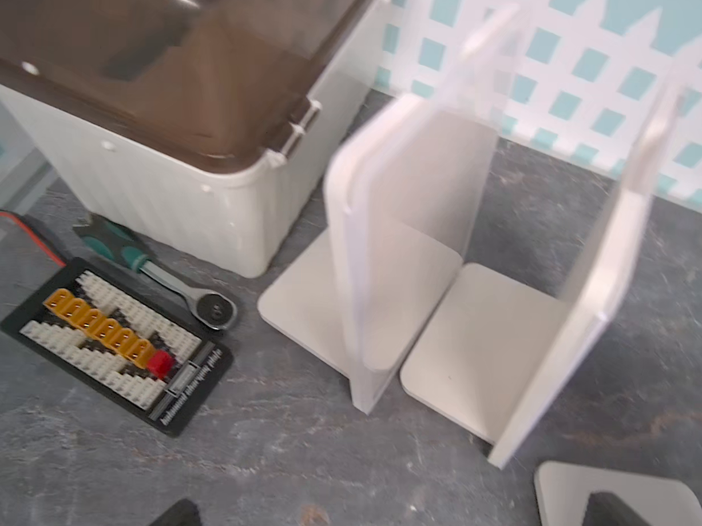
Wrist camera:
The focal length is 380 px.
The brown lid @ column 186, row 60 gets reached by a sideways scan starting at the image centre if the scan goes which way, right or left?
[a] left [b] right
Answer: a
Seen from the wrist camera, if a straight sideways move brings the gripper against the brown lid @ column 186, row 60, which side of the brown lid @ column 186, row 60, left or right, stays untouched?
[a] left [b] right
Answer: a
